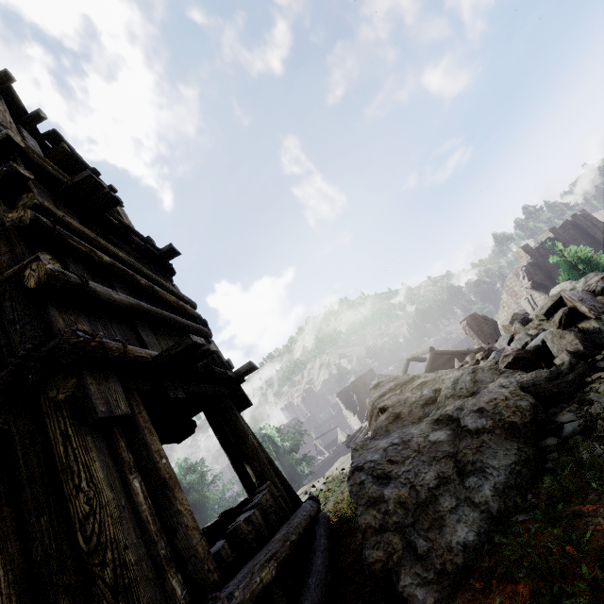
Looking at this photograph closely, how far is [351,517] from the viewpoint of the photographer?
4566 mm

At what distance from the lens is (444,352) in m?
21.9

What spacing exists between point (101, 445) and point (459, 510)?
2.95 m

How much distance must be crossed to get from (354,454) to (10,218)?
14.1 feet

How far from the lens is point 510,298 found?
124 feet

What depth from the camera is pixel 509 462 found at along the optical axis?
9.43ft

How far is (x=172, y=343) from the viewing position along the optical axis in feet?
14.1

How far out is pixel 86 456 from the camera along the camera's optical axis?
1986 millimetres

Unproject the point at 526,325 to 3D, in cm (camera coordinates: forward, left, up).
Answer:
(658, -488, -50)

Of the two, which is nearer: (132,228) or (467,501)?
(467,501)

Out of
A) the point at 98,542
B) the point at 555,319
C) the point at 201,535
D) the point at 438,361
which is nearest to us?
the point at 98,542

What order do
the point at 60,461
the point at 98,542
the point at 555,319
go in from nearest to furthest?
the point at 98,542, the point at 60,461, the point at 555,319

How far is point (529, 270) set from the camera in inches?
1266

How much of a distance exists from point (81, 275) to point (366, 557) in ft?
11.6

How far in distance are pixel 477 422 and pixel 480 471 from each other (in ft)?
1.94

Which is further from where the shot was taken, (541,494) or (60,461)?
(541,494)

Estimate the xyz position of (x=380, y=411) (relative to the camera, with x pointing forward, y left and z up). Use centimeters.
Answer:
(473, -123, -171)

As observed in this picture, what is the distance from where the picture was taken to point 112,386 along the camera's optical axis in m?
2.36

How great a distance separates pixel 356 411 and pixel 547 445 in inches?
1862

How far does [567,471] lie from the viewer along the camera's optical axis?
7.77 ft

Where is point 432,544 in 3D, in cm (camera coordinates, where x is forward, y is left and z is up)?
(246, -107, -197)

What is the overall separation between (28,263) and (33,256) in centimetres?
8

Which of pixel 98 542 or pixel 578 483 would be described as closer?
pixel 98 542
